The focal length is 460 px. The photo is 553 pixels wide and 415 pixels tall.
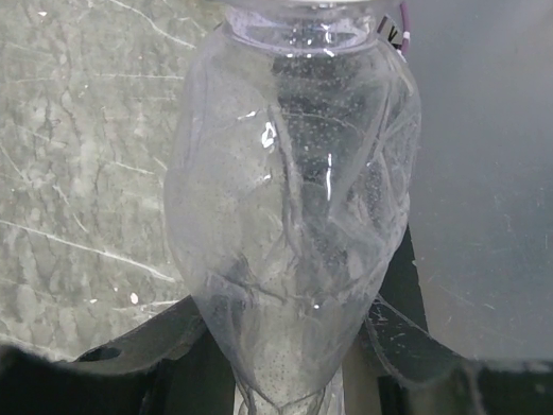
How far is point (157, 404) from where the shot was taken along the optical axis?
0.209 ft

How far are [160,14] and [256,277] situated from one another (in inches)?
17.44

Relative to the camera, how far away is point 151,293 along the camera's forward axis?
36.6 centimetres

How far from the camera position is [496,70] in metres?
0.56

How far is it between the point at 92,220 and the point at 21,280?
65mm

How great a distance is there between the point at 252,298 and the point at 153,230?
0.32 m

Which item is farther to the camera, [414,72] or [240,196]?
[414,72]

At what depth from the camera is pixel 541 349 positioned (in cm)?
44.0

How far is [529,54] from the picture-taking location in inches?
23.40

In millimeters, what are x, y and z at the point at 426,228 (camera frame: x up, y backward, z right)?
(-21, -451, 151)

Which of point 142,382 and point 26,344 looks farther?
point 26,344

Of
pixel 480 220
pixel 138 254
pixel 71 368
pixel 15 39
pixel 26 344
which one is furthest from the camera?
pixel 480 220

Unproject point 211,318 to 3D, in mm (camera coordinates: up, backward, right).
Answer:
(-20, -84, -12)

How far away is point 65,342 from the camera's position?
0.34 m

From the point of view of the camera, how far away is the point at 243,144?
0.07 m

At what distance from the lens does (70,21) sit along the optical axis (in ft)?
1.41

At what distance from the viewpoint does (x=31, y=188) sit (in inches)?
14.56

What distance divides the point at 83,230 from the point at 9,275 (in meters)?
0.06

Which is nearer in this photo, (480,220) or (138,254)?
(138,254)

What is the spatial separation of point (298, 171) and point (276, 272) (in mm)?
17

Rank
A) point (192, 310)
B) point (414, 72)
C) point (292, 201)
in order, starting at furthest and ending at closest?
1. point (414, 72)
2. point (192, 310)
3. point (292, 201)

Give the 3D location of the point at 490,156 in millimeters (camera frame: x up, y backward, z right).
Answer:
(59, -510, 247)

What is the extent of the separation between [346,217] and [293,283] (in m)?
0.01
